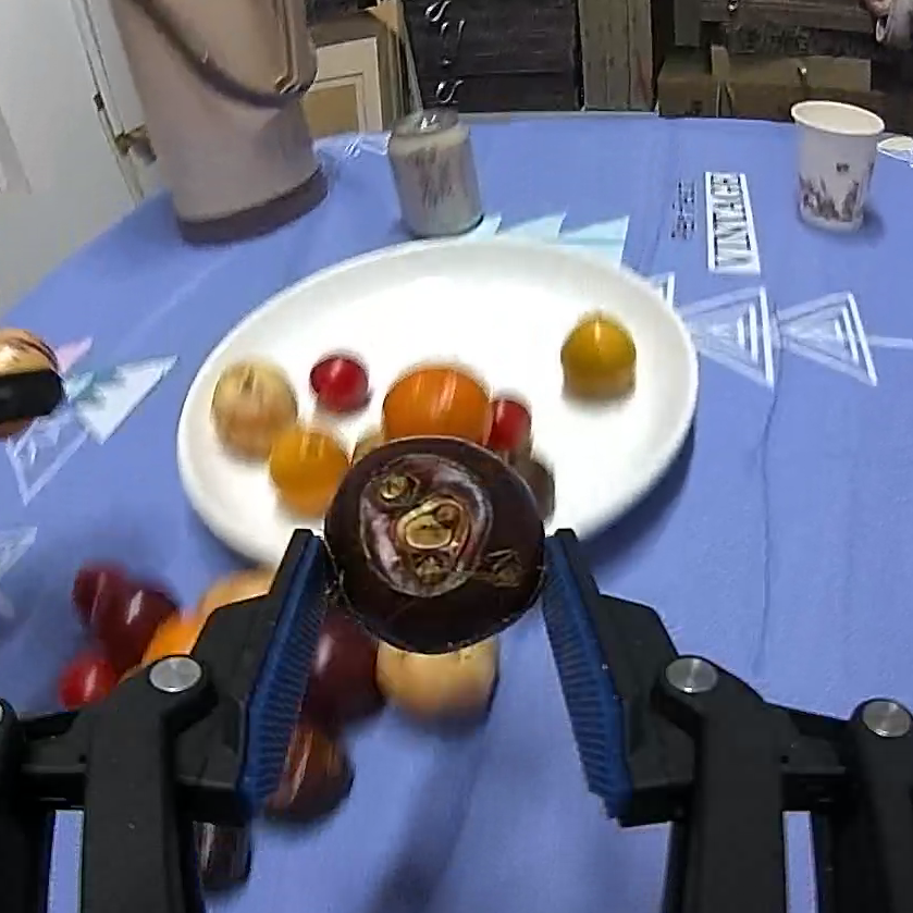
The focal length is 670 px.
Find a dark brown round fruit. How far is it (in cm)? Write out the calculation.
Position in the image: (431, 523)
Endpoints: (408, 439), (466, 644)
Size in the image = sqrt((466 - 408)^2 + (644 - 439)^2) = 213 px
Actual size ≈ 3.8 cm
Distance = focal length * actual size / size in the image = 670 * 3.8 / 213 = 12.0 cm
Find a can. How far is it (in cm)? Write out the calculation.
Position in the image: (431, 146)
Endpoints: (394, 180), (475, 166)
Size in the image = sqrt((475 - 394)^2 + (180 - 166)^2) = 82 px
Actual size ≈ 6.3 cm
Distance = focal length * actual size / size in the image = 670 * 6.3 / 82 = 51.5 cm
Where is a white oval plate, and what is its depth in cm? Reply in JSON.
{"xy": [497, 308], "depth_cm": 40.3}
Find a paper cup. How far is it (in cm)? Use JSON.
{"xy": [836, 136], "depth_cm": 37.8}
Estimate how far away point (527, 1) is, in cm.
127.7
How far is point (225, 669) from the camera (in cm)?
7.8
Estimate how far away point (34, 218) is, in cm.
135.4
